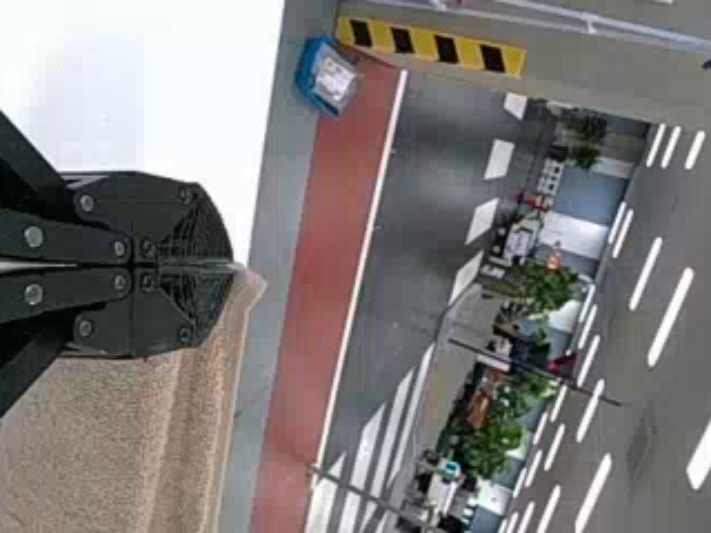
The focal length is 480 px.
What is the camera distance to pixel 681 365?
4664 millimetres

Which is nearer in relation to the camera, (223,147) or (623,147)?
(223,147)

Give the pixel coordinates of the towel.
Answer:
(112, 434)

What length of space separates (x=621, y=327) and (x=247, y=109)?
9189mm

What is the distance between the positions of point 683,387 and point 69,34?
214.14 inches

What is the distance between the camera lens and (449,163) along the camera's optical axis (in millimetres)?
4520

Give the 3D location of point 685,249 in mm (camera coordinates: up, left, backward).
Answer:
(212, -4219, -5797)

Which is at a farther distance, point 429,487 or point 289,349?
point 429,487

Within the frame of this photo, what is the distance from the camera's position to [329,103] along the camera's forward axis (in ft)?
6.535

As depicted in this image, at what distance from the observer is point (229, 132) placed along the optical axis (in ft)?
1.526

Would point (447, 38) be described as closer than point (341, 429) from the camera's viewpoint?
Yes

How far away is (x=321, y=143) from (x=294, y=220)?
1.275 ft

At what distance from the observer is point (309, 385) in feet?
10.253

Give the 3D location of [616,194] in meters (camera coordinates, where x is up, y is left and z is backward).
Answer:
(2.088, -7.543, -13.284)

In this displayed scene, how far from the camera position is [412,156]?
3.477 metres

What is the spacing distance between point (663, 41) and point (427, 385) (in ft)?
20.312

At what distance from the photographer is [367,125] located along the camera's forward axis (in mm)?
2664

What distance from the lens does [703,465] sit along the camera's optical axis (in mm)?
3441
